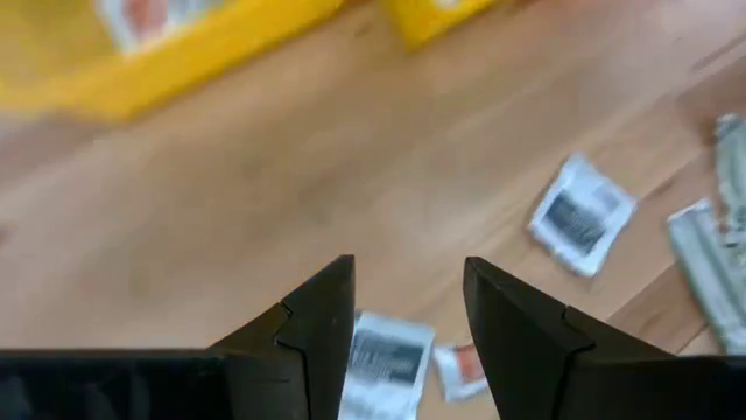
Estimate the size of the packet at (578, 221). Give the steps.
Actual size ≈ 5.8 cm
Opposite edges: (556, 258), (606, 177)
Size in the image = sqrt((606 - 556)^2 + (258 - 177)^2) = 95 px
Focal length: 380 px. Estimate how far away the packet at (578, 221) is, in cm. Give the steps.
Depth = focal length * actual size / size in the image = 380 * 5.8 / 95 = 23.2 cm
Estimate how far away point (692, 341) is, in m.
0.226
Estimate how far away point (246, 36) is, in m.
0.172
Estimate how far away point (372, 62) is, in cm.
20.3
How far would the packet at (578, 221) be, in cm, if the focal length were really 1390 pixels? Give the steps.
Depth = focal length * actual size / size in the image = 1390 * 5.8 / 95 = 84.9 cm
